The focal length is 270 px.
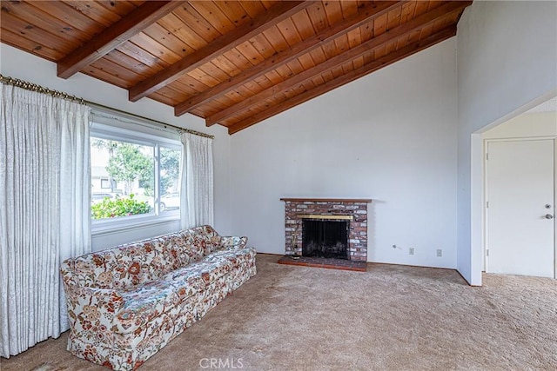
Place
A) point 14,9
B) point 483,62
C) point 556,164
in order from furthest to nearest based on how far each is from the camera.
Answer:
point 556,164, point 483,62, point 14,9

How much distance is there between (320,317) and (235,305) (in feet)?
3.09

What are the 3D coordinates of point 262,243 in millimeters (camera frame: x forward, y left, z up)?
(5273, 315, -1140)

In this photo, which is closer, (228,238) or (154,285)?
(154,285)

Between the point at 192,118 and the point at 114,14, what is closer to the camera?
the point at 114,14

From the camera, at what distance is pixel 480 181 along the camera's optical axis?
339 centimetres

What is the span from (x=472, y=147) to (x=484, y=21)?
1422 millimetres

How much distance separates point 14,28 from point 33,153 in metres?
0.93

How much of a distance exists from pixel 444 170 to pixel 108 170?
15.4ft

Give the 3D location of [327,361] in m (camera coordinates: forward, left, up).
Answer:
(2.05, -0.37, -1.34)

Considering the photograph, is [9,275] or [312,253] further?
[312,253]

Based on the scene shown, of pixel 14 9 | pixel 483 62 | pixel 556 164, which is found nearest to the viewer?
pixel 14 9

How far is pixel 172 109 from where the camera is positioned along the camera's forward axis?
3.94 meters

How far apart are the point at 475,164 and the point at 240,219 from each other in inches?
155

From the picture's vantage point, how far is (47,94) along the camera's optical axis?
2307 mm

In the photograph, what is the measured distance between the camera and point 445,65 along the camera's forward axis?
4.20m

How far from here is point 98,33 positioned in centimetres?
226

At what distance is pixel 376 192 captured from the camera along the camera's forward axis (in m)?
4.57

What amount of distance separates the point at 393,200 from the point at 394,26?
2545 mm

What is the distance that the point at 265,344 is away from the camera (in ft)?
7.43

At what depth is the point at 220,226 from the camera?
507 cm

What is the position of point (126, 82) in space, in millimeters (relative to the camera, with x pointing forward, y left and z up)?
(3082, 1735, 1173)

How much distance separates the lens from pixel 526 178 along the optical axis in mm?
3826
